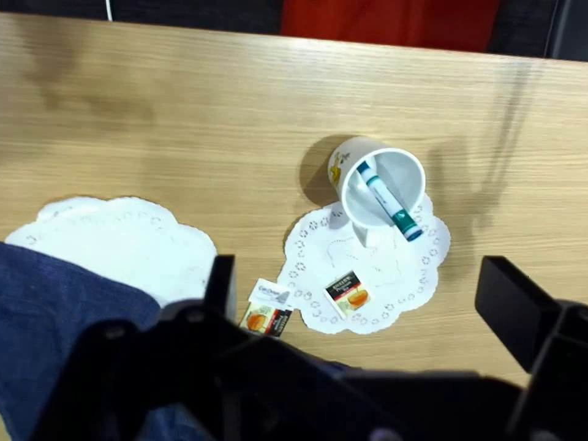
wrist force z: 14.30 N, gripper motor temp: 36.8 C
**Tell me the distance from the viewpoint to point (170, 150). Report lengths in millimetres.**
506

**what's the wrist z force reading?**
14.30 N

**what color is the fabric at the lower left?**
Dark blue.

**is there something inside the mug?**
Yes, a marker is sticking out of it.

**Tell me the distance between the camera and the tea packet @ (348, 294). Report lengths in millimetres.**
644

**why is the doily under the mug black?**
It's white, not black.

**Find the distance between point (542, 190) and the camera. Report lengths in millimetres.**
653

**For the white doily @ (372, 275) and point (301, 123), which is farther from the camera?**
white doily @ (372, 275)

